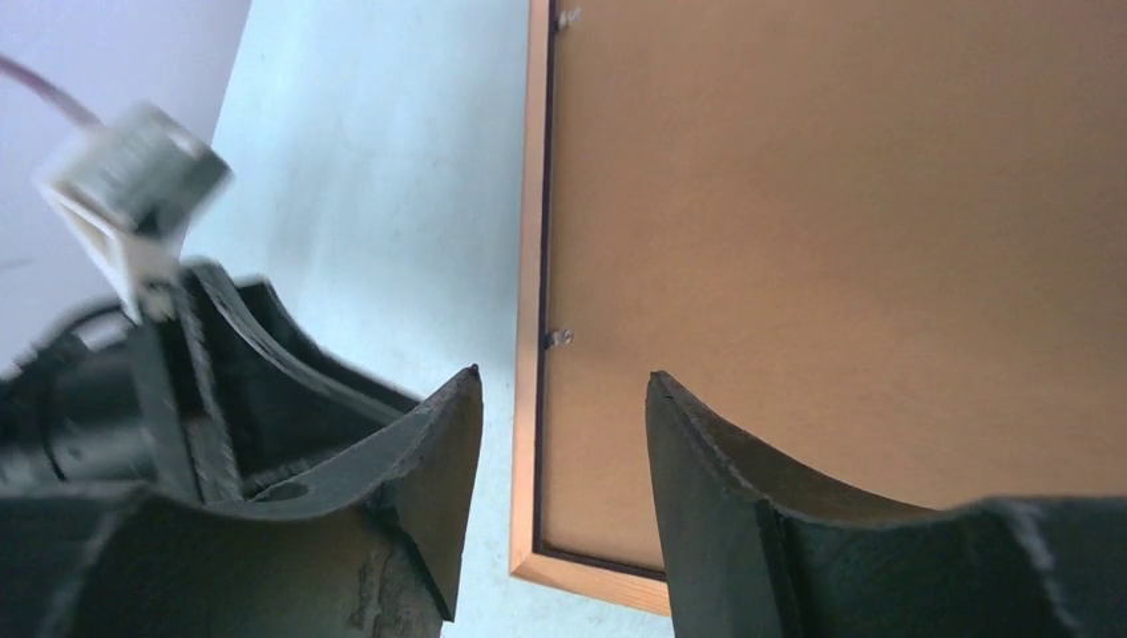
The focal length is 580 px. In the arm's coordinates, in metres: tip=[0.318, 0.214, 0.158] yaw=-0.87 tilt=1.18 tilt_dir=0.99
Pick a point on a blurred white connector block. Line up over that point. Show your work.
Blurred white connector block: at (126, 200)
Spot straight below the gripper: (740, 405)
Error right in the picture ≈ -0.144 m
Error up in the picture ≈ 0.067 m
Picture right, in the arm's axes = (cos(yaw), sin(yaw)) = (cos(-0.87), sin(-0.87)) = (0.645, -0.764)
Picture up, in the arm's axes = (-sin(yaw), cos(yaw)) = (0.764, 0.645)
Move = error right × picture right + error up × picture up = -0.144 × (0.645, -0.764) + 0.067 × (0.764, 0.645) = (-0.042, 0.153) m
Goal = tip + move = (0.318, 0.214) + (-0.042, 0.153) = (0.276, 0.367) m
Distance to move = √((-0.042)² + 0.153²) = 0.159 m
Lined up already (within 0.02 m)? 0.159 ≥ 0.02, so no
